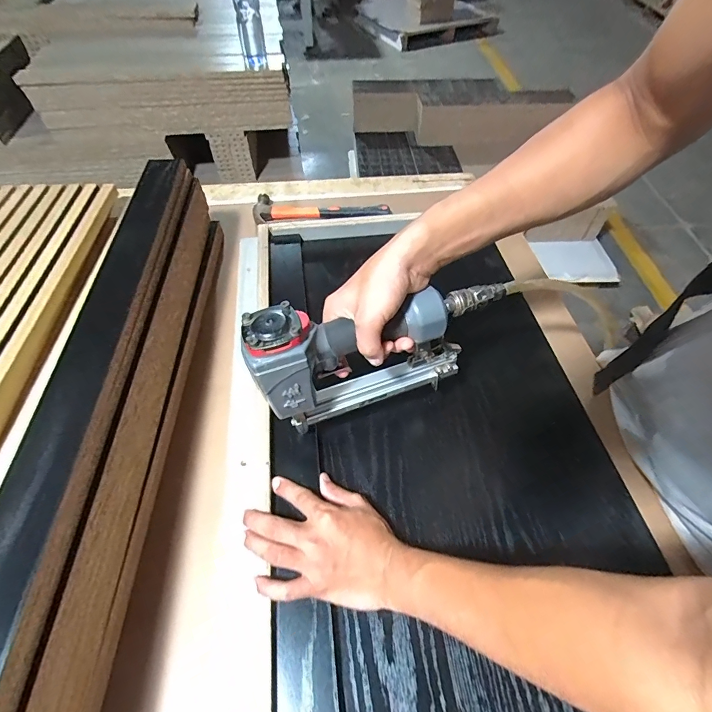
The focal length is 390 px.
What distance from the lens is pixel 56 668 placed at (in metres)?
0.29

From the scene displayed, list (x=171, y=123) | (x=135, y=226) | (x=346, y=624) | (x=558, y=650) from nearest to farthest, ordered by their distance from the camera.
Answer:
(x=558, y=650), (x=346, y=624), (x=135, y=226), (x=171, y=123)

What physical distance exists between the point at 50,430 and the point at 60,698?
205mm

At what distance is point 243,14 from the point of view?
909 mm

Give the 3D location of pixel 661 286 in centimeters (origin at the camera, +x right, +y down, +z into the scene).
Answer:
(149.2, -33.8, 190.6)

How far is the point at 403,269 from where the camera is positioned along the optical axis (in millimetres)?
342

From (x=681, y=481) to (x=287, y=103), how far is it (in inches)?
47.04

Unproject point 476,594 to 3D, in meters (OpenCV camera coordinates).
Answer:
(0.086, 0.171, 0.279)

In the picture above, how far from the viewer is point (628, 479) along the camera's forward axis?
48.6 centimetres

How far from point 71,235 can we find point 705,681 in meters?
0.89

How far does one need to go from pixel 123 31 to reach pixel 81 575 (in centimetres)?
141.1

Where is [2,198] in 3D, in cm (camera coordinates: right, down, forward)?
(-67.5, -30.0, 74.5)

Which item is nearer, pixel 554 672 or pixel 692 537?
pixel 554 672

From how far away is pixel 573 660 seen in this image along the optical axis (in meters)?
0.21

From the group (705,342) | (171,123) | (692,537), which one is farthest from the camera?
(171,123)

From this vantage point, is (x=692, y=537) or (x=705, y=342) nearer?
(x=705, y=342)

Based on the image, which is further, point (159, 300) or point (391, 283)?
point (159, 300)

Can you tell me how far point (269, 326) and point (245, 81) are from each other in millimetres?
979

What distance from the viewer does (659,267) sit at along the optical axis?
194.2 cm

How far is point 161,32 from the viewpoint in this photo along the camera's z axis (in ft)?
3.58

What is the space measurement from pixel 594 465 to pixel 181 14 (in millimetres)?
1605

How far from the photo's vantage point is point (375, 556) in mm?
364

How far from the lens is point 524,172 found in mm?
340
